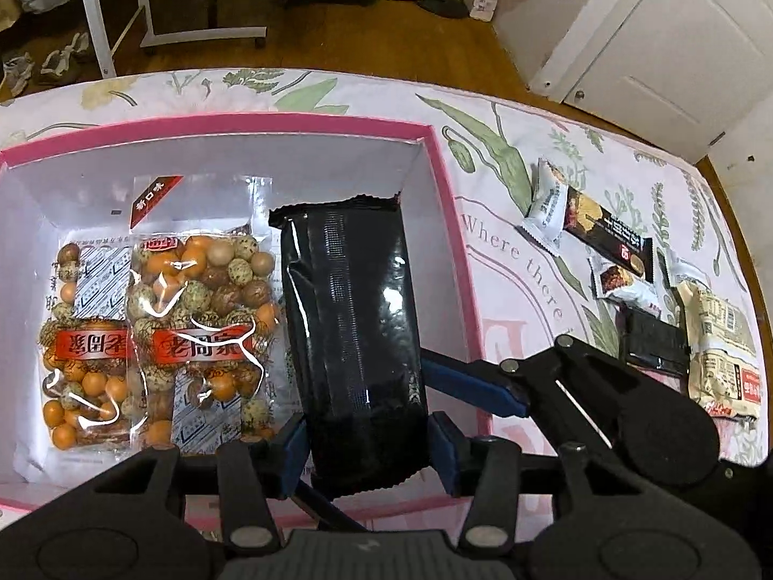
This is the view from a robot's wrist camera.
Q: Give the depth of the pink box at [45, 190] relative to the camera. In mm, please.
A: Somewhere near 199 millimetres.
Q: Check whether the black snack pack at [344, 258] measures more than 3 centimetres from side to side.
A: Yep
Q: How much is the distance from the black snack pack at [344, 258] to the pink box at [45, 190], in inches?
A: Around 9.2 inches.
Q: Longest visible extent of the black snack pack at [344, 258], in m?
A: 0.103 metres, roughly.
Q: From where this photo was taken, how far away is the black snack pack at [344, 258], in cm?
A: About 13.6 centimetres from the camera.
